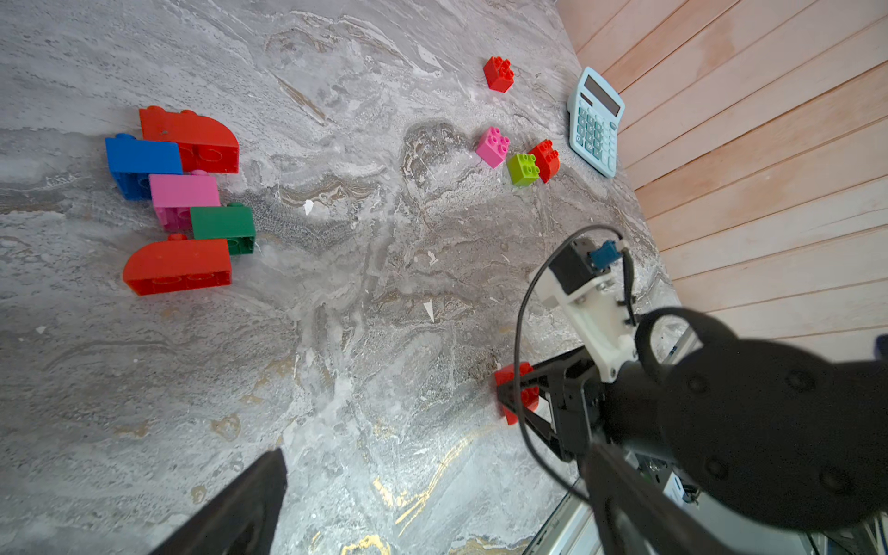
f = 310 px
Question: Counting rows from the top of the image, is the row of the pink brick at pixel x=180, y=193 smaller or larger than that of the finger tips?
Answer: Smaller.

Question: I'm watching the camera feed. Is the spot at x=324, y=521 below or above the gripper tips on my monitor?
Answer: Below.

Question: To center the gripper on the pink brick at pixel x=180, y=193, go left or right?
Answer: Left.

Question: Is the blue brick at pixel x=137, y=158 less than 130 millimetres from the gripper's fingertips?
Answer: No.

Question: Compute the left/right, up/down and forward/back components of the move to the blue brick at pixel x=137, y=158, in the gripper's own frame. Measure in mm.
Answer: Left: 167 millimetres, up: 68 millimetres and forward: 123 millimetres.

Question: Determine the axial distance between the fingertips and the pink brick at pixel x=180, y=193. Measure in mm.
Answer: 122 millimetres.

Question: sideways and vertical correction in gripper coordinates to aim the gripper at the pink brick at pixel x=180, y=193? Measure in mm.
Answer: Left: 149 millimetres and up: 50 millimetres.

